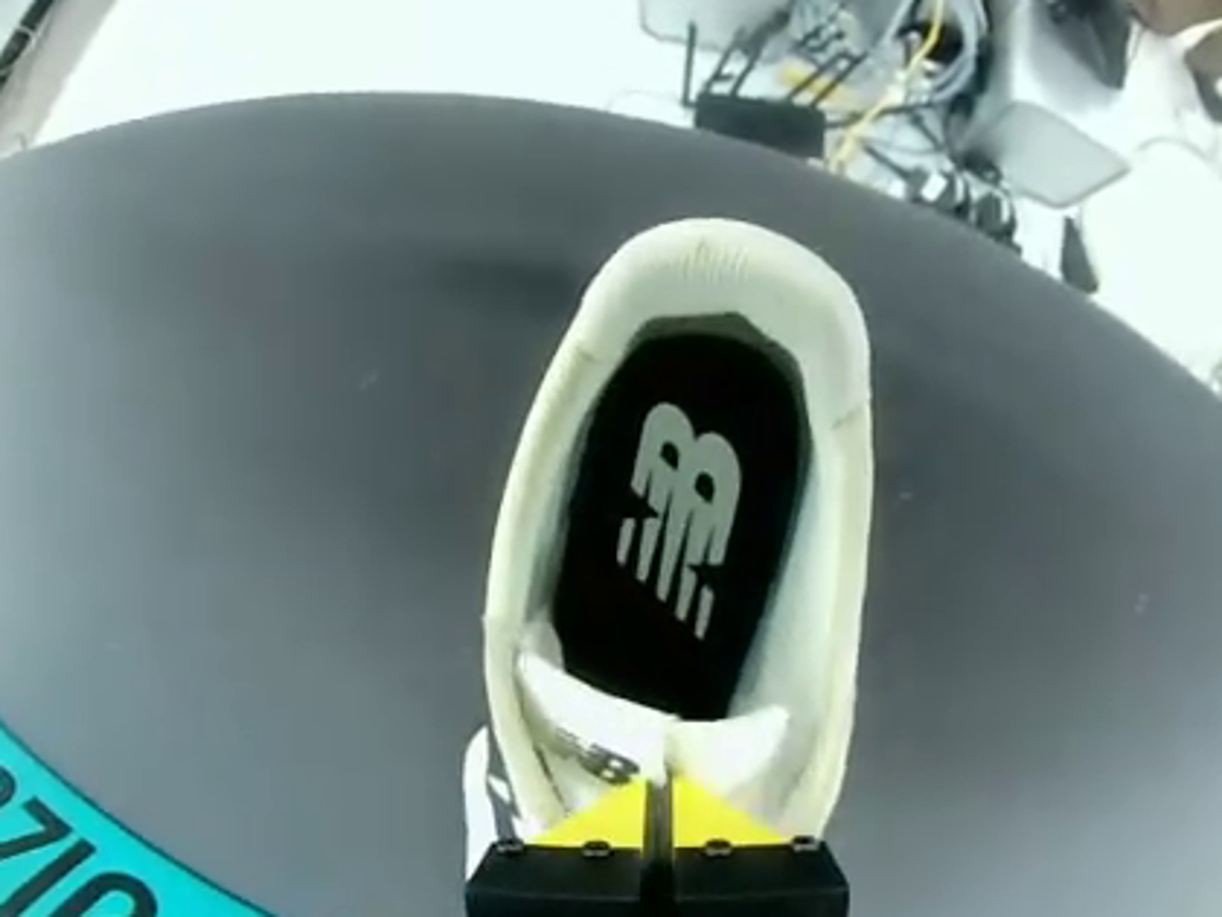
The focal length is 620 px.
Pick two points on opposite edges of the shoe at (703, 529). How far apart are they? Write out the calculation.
Real span ~ 7.3 cm
Edges: (497, 515), (866, 541)
Span in the image = sqrt((866 - 497)**2 + (541 - 515)**2) = 370 px
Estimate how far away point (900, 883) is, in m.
0.229
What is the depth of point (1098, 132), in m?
0.564
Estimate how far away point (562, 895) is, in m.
0.074
